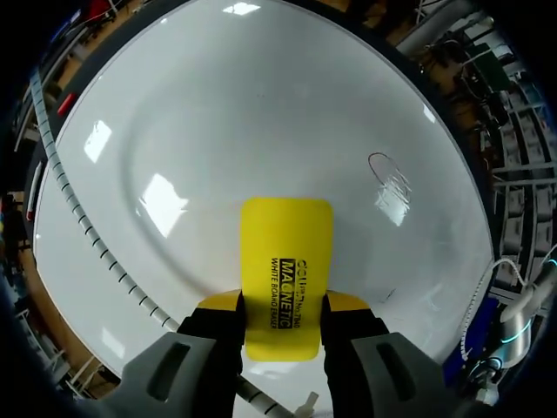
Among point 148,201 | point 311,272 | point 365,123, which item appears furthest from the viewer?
point 365,123

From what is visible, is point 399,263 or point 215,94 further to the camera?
point 399,263

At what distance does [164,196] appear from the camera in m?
0.115

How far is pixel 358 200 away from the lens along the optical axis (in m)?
0.138

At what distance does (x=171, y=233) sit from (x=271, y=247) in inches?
3.21

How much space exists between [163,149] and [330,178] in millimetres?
132

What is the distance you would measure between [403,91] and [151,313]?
1.153ft

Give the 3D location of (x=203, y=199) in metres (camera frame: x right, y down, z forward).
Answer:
(-0.056, -0.009, 0.120)

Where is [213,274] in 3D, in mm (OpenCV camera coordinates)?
(-51, 45, 122)

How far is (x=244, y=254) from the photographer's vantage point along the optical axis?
88 millimetres

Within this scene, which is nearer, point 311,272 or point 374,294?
point 311,272

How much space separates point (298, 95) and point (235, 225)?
0.116 m

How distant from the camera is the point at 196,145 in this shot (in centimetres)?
11.8

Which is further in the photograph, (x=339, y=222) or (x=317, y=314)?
(x=339, y=222)

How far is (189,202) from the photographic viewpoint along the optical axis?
0.118m

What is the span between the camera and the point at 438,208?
15.7 centimetres

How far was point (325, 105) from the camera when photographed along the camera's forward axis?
133mm

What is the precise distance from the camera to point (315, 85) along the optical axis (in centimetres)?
13.1

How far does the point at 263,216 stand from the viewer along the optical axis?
8.8 cm

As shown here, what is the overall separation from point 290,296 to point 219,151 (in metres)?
0.106

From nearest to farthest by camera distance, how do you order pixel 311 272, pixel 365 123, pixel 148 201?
pixel 311 272
pixel 148 201
pixel 365 123

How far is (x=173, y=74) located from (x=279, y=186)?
0.150 m

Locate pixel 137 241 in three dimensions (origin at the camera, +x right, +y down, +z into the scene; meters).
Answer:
(-0.115, 0.023, 0.111)
